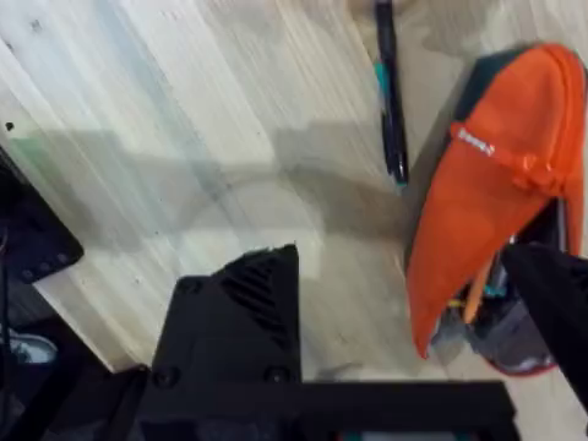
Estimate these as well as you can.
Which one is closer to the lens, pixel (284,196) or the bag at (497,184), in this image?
The bag at (497,184)
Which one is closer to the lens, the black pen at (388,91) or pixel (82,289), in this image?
The black pen at (388,91)
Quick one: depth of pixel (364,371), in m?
About 0.44 m
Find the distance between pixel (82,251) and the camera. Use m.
About 0.40 m
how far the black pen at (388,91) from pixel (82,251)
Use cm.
About 29 cm
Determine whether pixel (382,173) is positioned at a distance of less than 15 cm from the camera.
No
